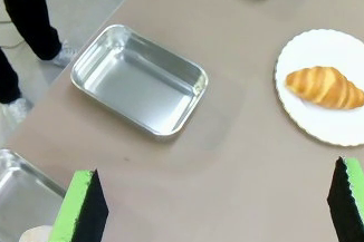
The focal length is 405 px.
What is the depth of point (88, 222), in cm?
12.1
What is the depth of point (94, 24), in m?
1.759
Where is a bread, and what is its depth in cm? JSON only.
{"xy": [326, 87], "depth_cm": 62.2}
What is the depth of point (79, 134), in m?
0.590
